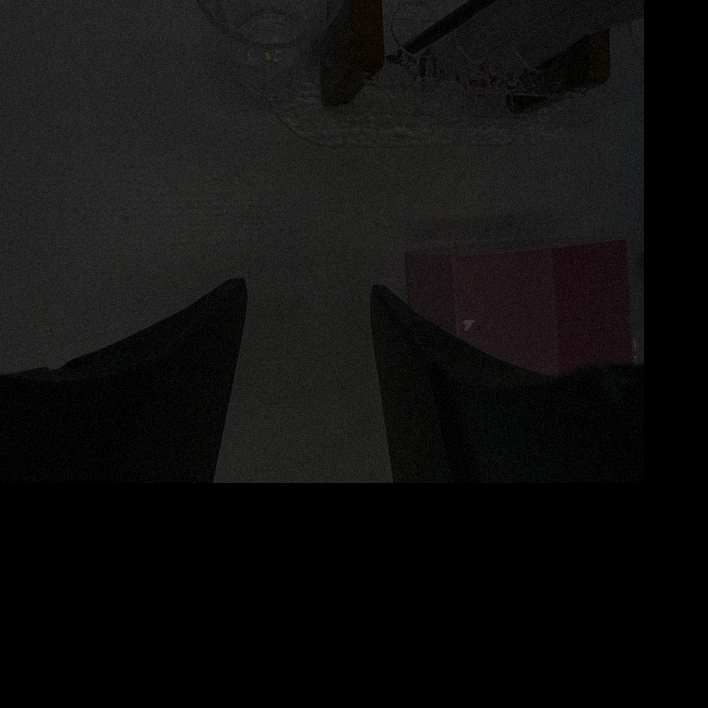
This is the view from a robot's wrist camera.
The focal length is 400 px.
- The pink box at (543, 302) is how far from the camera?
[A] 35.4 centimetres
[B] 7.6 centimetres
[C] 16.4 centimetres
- A
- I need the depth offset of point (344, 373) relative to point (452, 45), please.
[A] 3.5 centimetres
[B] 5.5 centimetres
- B
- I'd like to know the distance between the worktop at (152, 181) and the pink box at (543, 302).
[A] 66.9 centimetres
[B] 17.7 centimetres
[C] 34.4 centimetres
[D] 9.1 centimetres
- C
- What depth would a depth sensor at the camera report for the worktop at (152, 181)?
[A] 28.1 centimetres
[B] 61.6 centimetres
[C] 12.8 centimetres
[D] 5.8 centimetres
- A
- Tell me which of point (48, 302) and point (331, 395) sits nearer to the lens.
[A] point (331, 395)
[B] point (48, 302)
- B
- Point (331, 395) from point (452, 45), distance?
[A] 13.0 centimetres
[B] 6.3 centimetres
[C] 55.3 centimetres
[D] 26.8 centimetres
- D
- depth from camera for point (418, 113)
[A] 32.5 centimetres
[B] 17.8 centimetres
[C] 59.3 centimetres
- A
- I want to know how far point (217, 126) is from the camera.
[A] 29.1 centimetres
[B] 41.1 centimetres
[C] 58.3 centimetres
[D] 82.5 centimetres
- A
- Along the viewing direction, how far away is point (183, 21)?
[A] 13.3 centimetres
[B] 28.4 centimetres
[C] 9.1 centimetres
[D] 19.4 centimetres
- B
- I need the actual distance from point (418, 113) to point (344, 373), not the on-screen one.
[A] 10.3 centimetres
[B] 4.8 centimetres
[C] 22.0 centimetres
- C
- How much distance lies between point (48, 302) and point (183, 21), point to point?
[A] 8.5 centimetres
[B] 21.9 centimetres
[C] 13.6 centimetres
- B
